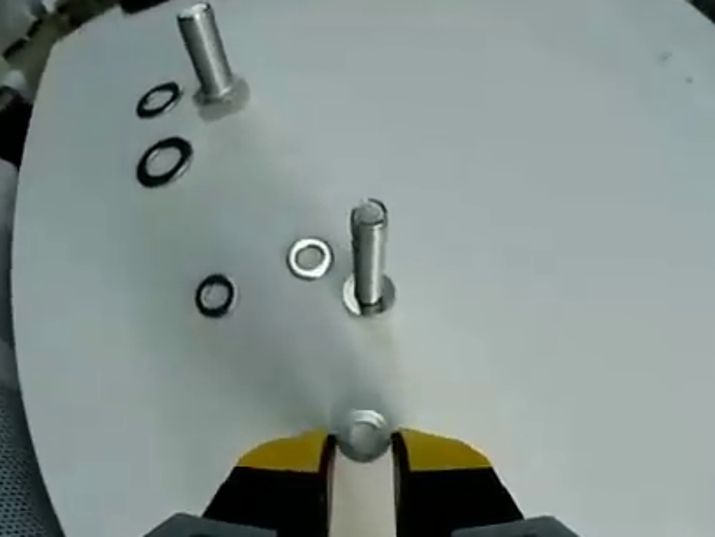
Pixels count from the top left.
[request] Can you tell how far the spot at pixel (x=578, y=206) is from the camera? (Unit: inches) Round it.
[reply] 6 inches.
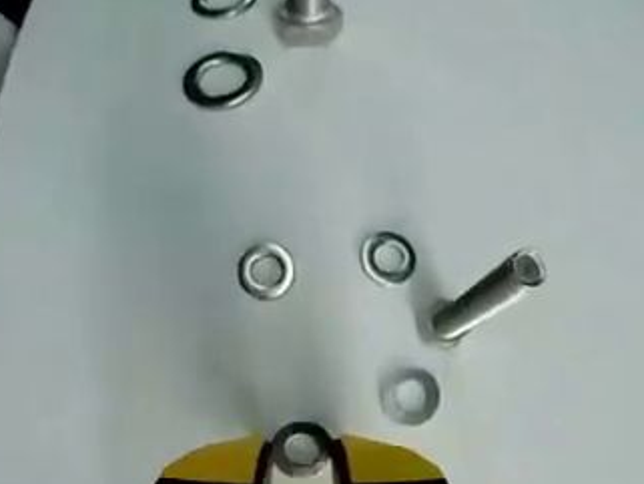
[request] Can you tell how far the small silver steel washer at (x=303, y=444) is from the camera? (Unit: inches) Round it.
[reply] 5 inches.
